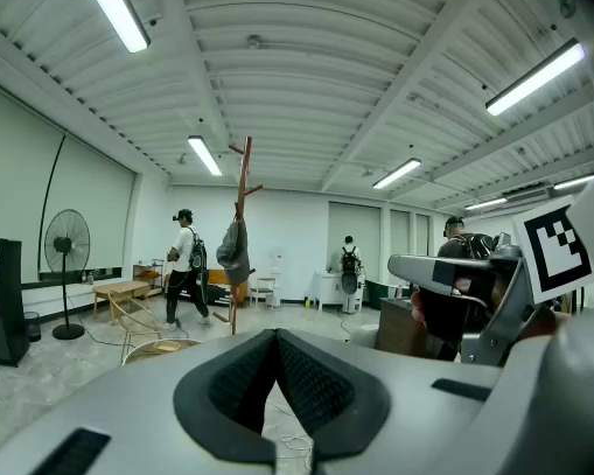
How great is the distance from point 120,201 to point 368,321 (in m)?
6.603

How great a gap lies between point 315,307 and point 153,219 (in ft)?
17.362

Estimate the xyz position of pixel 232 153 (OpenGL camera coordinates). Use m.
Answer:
(-1.319, 1.798, -3.383)

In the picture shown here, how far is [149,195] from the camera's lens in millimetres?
3849

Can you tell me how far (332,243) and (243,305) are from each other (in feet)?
9.905

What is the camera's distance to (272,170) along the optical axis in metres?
4.500

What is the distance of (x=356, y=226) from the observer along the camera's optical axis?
5318 millimetres

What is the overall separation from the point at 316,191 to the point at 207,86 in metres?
3.726

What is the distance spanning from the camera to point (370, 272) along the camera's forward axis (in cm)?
527.1

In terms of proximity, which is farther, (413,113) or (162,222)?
(162,222)

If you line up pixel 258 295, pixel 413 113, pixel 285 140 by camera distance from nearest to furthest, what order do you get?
pixel 413 113 < pixel 285 140 < pixel 258 295

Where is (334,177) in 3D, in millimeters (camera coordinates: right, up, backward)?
(936, 1473, -4267)

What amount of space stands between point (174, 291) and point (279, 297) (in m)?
2.676

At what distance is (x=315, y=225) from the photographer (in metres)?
5.044

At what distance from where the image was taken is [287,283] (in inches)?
188.93

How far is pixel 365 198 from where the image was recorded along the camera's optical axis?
5.394 metres

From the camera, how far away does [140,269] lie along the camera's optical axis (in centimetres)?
364.6

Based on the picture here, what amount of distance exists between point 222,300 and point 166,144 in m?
3.898

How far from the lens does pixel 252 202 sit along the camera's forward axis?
491.3 cm

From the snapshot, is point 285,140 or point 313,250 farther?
point 313,250

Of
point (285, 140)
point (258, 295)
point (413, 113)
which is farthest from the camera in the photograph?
point (258, 295)

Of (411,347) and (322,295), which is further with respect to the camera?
(322,295)

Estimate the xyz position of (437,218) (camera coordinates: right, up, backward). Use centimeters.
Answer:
(525.7, 73.5, -580.9)
